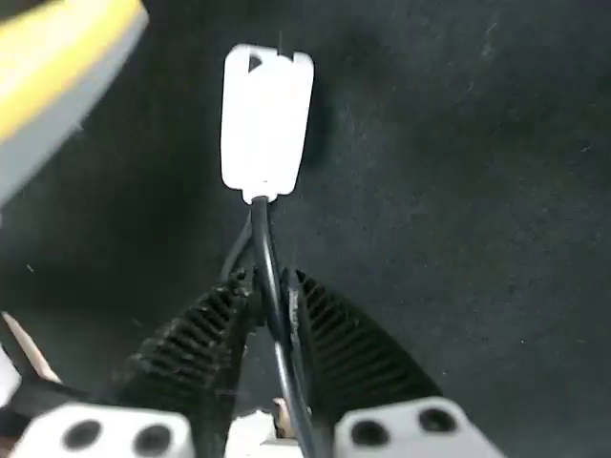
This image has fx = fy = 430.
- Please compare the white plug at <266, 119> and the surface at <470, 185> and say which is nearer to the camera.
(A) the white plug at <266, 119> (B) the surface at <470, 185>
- (A)
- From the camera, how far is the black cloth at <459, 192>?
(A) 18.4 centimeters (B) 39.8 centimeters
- (A)
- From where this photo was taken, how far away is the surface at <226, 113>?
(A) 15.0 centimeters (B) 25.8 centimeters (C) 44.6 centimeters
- (A)
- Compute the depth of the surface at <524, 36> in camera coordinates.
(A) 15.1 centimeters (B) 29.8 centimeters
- (A)
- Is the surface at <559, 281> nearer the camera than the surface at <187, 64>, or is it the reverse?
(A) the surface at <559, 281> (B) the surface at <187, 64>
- (B)
